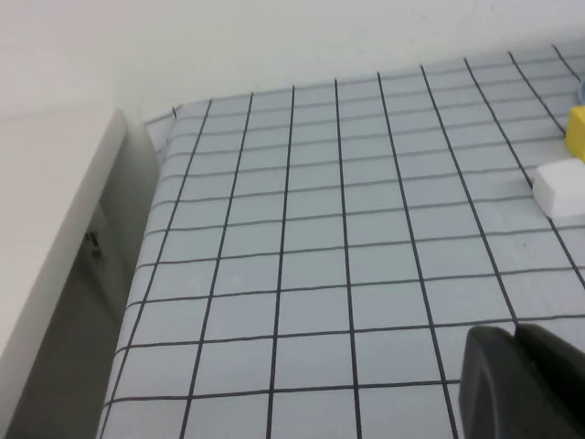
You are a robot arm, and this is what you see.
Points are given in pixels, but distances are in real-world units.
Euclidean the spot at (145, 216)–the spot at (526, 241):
47.8 cm
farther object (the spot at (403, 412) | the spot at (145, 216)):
the spot at (145, 216)
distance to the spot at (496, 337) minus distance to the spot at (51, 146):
-45.5 cm
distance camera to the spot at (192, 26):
57.2 cm
